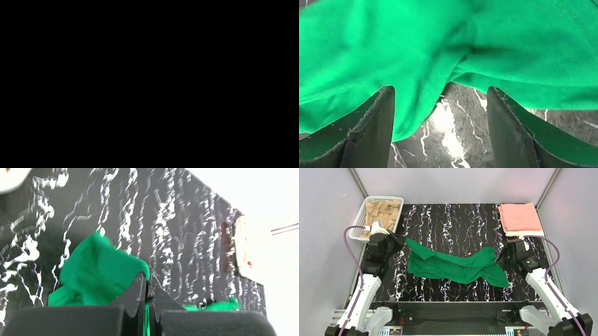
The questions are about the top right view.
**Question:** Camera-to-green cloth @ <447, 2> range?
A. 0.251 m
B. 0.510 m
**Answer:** A.

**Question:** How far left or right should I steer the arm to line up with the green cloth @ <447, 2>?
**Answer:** Right: 0.006 m

